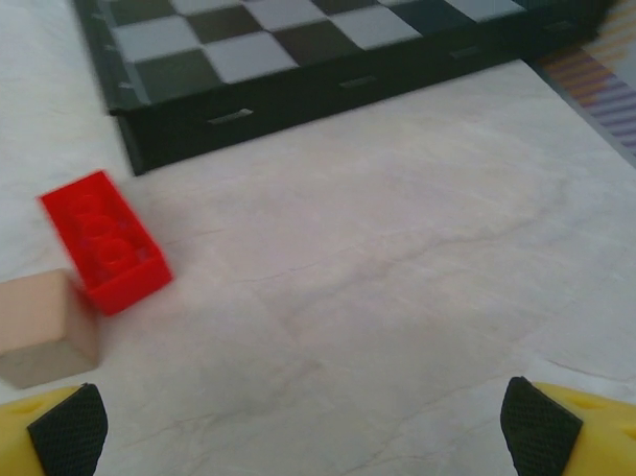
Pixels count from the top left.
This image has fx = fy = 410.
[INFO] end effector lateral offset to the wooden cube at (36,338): 3.5 inches left
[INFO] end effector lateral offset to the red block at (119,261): 2.8 inches left
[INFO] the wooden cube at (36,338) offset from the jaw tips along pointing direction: 1.6 inches
